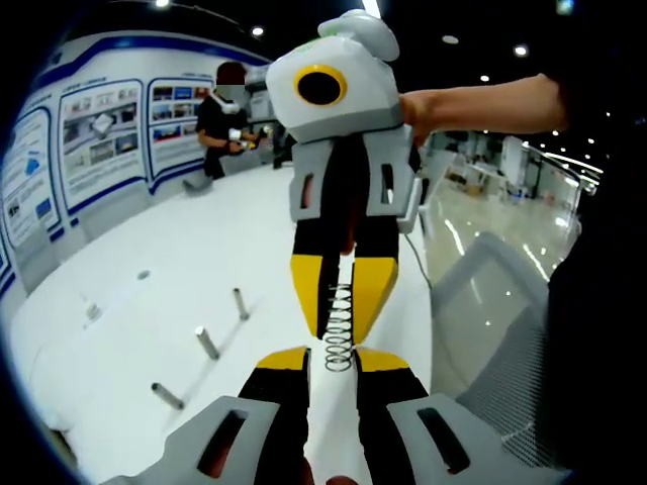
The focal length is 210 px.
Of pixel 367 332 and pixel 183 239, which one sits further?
pixel 183 239

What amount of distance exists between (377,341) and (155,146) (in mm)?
2422

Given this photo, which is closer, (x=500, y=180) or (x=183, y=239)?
(x=183, y=239)

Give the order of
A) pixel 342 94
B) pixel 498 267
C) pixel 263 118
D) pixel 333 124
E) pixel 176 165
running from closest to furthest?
pixel 342 94 < pixel 333 124 < pixel 498 267 < pixel 176 165 < pixel 263 118

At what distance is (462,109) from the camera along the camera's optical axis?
155 mm

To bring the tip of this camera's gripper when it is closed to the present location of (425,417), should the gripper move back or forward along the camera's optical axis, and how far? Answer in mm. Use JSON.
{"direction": "back", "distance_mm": 68}

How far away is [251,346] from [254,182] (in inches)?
39.82

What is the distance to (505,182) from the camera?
12.307 feet

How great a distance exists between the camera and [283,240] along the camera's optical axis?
52.7cm

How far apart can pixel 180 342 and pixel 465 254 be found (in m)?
0.49

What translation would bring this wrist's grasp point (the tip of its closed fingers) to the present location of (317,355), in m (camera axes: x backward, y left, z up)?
(-0.143, 0.015, -0.084)

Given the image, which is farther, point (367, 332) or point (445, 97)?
point (445, 97)

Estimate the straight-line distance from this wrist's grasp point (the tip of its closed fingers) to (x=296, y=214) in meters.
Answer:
0.08

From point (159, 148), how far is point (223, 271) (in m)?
2.13

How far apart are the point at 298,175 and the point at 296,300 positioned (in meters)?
0.26

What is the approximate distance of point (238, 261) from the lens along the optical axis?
1.452ft

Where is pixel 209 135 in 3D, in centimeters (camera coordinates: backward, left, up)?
(-115.1, 79.2, 75.6)

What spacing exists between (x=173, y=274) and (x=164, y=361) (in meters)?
0.23

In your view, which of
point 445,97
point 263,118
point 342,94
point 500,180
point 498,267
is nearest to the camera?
point 342,94

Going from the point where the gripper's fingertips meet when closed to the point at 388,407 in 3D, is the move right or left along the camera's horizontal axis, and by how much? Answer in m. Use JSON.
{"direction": "right", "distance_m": 0.016}

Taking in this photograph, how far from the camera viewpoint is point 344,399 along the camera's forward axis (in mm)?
203

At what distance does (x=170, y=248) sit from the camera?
475mm

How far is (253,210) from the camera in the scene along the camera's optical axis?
2.330ft

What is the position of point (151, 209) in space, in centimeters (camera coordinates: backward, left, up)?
(-77.2, 85.3, 18.4)

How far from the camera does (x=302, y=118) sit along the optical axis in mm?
110

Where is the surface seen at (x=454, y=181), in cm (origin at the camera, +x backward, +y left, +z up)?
(-486.0, -343.9, 178.7)

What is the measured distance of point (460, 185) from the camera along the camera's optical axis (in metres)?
4.68
